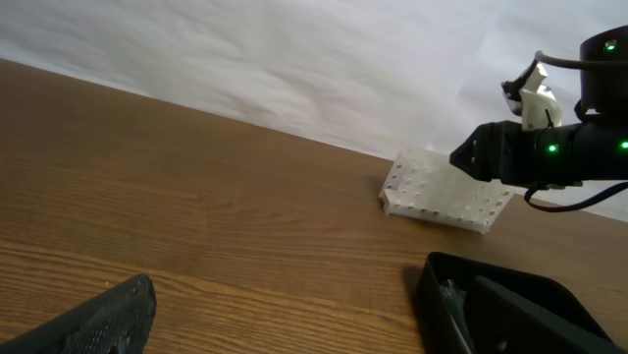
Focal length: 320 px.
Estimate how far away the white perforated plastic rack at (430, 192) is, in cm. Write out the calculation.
Actual size ≈ 18.8 cm
Edge pixels: (387, 178), (507, 202)
Size in the image = √((507 - 387)² + (202 - 178)²) = 122 px
Distance from the camera = focal length · actual size / size in the image = 320 · 18.8 / 122 = 49.3 cm
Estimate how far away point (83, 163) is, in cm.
39.1
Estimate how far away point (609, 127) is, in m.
0.273
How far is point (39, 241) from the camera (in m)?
0.284
